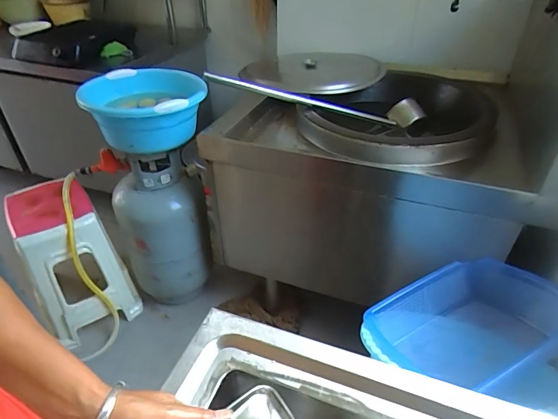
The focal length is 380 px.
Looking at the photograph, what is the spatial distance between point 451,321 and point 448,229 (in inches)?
8.66

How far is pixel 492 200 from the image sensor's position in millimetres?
833

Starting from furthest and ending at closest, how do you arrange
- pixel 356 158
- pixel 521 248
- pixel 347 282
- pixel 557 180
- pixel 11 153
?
pixel 11 153, pixel 347 282, pixel 356 158, pixel 521 248, pixel 557 180

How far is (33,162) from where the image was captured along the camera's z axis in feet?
5.932

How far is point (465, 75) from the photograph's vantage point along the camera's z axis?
1.475 m

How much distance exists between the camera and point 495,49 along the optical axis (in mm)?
1322

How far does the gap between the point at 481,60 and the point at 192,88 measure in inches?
41.23

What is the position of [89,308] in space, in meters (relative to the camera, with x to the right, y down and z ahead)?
(-0.646, 0.340, 1.292)

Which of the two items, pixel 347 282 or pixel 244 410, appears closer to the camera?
pixel 244 410

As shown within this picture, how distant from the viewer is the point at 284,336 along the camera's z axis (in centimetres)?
52.5

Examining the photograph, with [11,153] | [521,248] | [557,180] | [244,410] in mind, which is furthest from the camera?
[11,153]

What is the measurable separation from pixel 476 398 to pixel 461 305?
51.0 centimetres

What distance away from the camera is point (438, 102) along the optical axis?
1.213 meters

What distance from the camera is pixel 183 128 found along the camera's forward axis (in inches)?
41.30

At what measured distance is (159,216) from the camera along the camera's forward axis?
121.3 centimetres

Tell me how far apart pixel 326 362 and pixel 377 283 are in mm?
644

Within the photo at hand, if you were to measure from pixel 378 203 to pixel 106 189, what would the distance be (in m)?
1.320

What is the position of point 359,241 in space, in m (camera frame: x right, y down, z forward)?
(0.227, 0.091, 1.068)

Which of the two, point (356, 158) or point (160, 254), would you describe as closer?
point (356, 158)

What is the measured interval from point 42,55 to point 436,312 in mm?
1549

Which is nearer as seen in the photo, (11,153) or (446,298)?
(446,298)

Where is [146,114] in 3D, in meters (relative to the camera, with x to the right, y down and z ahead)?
(-0.339, -0.243, 0.963)

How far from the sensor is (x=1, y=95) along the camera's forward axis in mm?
1609
